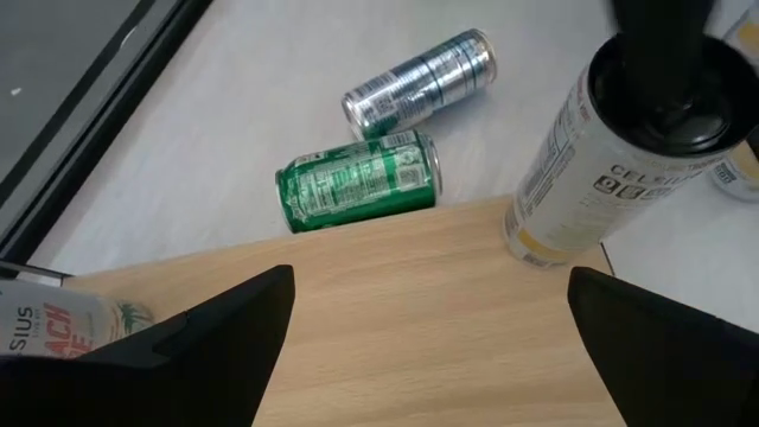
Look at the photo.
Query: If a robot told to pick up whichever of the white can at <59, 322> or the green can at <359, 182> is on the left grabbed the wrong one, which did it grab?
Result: the green can
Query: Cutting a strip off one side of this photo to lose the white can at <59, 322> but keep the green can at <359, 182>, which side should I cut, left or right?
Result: left
